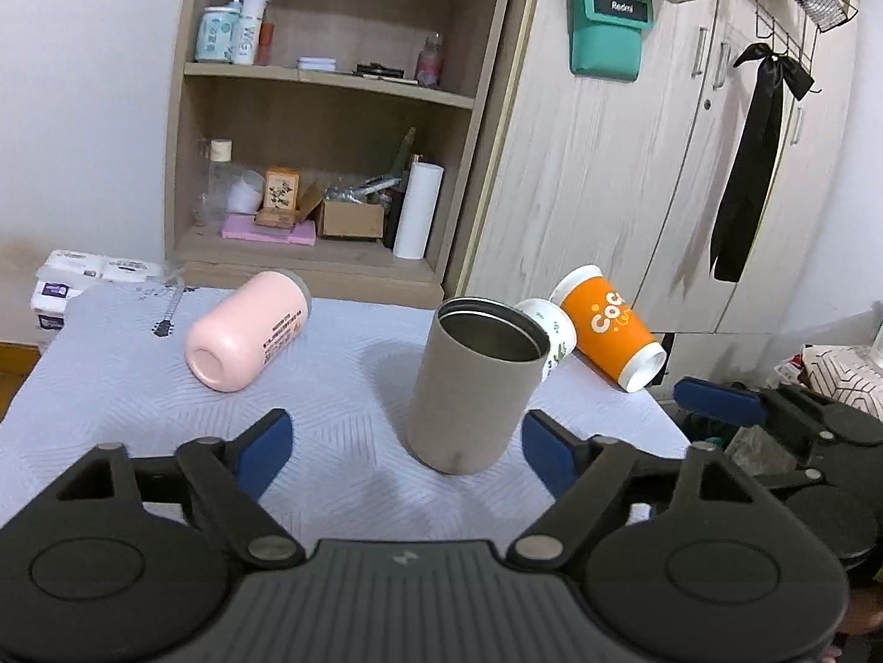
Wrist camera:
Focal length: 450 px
Does a 3 centimetres opening suffice to grasp the pink cup at (245, 331) across its width? Answer yes or no.
No

Which would the camera see as farther away: the orange paper cup at (610, 328) or the wardrobe at (640, 179)?
The wardrobe

The orange paper cup at (610, 328) to the pink cup at (245, 331), how far? [centimetres]
About 35.2 centimetres

Find the real distance, not the image one, between the pale blue-grey quilted cloth at (112, 398) and the beige metal-lined tumbler at (473, 382). [centimetres]
About 25.6 centimetres

